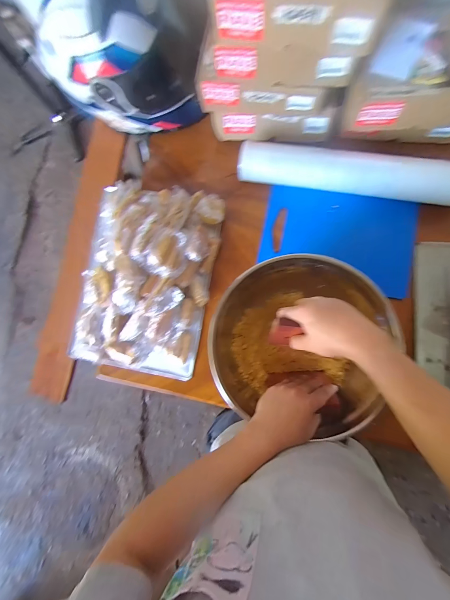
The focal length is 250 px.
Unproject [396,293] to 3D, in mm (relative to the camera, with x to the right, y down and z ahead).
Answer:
(392, -16, 576)

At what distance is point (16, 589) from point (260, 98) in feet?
7.313

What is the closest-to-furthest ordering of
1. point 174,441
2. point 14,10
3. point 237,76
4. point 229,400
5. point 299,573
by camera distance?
point 299,573 < point 229,400 < point 237,76 < point 14,10 < point 174,441

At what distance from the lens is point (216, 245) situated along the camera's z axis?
24.11 inches

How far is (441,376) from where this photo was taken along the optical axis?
0.528m

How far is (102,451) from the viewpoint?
1325mm

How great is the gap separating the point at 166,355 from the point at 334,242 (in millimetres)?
487

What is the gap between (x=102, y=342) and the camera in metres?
0.618

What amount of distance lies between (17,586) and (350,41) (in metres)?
2.303

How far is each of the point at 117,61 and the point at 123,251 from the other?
385 mm

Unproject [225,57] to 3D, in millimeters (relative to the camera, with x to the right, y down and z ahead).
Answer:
(0, -455, 473)

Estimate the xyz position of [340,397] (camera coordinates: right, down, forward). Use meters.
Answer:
(0.232, 0.195, 0.504)

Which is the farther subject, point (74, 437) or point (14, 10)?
point (74, 437)

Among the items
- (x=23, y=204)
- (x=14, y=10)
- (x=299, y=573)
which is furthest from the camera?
(x=23, y=204)

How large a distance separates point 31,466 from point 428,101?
2.100 meters

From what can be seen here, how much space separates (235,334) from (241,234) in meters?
0.249

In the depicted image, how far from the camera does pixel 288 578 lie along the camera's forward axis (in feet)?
0.681

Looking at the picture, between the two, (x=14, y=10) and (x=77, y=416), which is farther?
(x=77, y=416)

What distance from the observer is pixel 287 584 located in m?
0.203

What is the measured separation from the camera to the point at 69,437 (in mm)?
1349

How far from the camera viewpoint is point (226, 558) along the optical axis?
23.3 centimetres

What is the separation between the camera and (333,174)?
1.900 feet

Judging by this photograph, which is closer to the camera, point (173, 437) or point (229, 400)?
point (229, 400)
